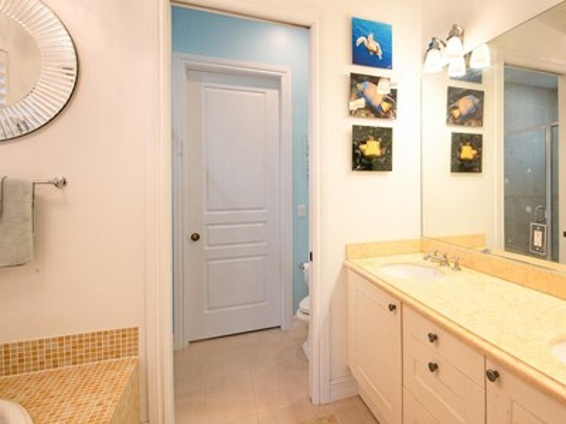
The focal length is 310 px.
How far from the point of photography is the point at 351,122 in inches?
71.1

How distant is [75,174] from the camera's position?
1.63 meters

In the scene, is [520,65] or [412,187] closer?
[520,65]

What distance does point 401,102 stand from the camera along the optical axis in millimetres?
1852

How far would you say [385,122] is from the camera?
184 cm

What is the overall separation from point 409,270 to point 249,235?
1.48m

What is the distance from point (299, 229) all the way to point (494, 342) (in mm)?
2078

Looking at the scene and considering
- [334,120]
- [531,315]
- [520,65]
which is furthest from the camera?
[334,120]

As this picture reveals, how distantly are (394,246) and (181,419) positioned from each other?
1.52 meters

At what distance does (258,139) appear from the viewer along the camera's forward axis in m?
2.75

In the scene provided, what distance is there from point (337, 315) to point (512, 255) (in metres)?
1.05

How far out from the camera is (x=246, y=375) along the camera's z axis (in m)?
2.32

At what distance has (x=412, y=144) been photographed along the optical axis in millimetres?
1904

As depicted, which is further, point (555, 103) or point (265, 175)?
point (265, 175)

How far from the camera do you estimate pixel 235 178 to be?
2.77 m

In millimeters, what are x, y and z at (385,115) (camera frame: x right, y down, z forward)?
(662, -619, 1822)

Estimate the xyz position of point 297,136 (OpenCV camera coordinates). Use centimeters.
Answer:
(17, -69, 275)

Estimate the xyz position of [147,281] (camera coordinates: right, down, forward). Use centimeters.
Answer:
(-61, 32, 171)

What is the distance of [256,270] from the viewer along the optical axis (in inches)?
114

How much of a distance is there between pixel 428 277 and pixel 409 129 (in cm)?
94

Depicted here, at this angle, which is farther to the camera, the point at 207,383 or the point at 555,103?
the point at 207,383

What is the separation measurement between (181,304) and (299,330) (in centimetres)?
100

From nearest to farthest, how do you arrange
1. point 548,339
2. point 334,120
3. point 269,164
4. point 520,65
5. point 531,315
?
point 548,339 < point 531,315 < point 520,65 < point 334,120 < point 269,164
